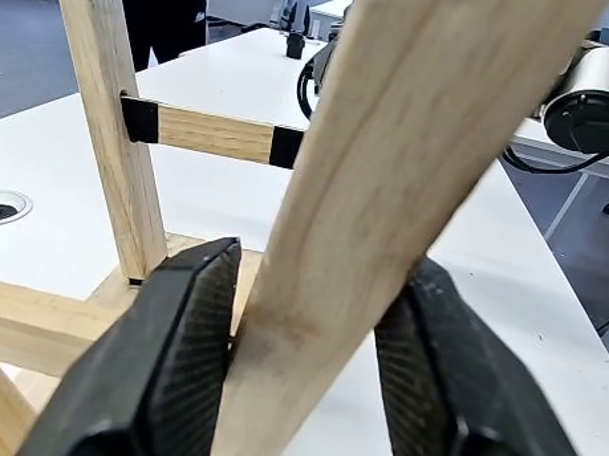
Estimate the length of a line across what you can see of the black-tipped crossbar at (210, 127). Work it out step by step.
True size ≈ 2.2 cm
Endpoints: (205, 153), (213, 114)
Size in pixels = √((213 - 205)² + (153 - 114)²) = 40 px
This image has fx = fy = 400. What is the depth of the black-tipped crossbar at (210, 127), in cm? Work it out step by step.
Distance from the camera = focal length · true size / size in pixels = 400 · 2.2 / 40 = 22.0 cm
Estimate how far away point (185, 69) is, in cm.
81.7
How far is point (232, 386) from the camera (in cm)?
9.1
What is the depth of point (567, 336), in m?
0.362
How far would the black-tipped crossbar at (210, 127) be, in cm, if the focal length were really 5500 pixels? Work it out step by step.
Distance from the camera = focal length · true size / size in pixels = 5500 · 2.2 / 40 = 302.5 cm
